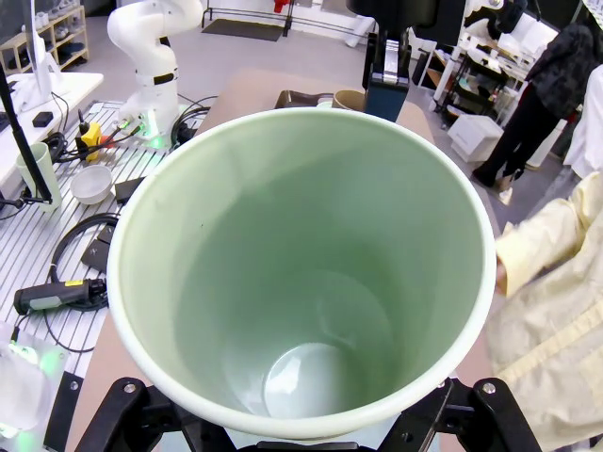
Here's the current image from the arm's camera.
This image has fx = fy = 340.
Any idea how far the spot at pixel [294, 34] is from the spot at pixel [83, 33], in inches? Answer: Roughly 95.6 in in a straight line.
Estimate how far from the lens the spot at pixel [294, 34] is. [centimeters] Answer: 363.4 cm, roughly.
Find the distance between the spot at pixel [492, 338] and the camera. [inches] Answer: I'd estimate 19.9 in.
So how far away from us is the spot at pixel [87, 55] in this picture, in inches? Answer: That's 102.5 in.
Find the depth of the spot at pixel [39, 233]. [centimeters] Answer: Close to 63.8 cm.
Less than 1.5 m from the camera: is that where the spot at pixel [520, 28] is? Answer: No
